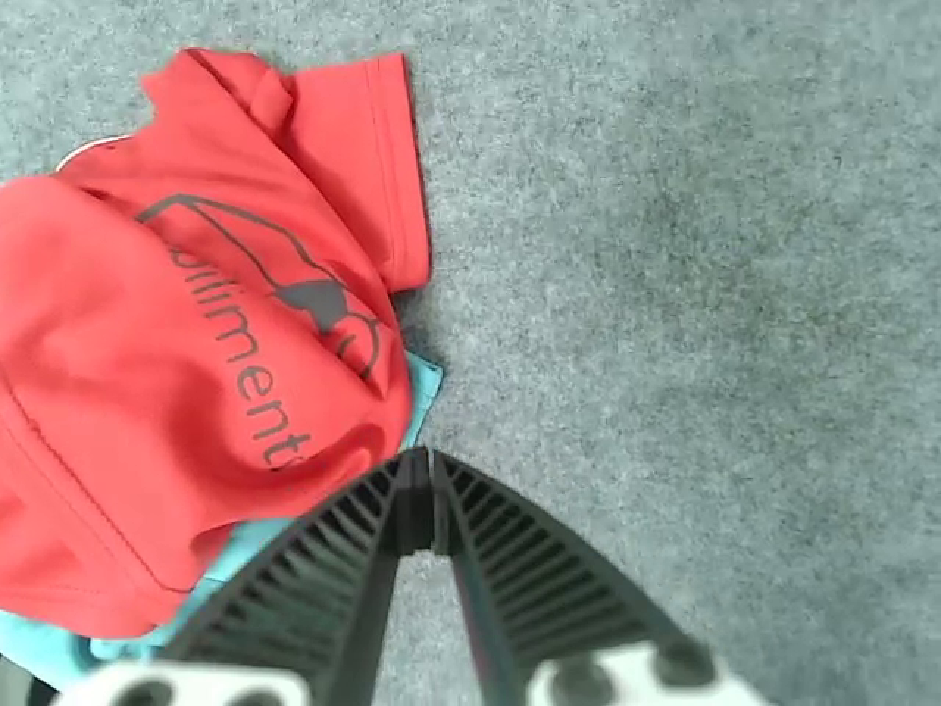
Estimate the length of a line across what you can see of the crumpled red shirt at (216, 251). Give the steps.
Physical size ≈ 17.8 cm
Endpoints: (216, 52), (216, 558)
Size in pixels = 558 - 52 = 506 px
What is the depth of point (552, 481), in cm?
26.7
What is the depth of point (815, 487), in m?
0.26
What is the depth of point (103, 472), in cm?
19.1
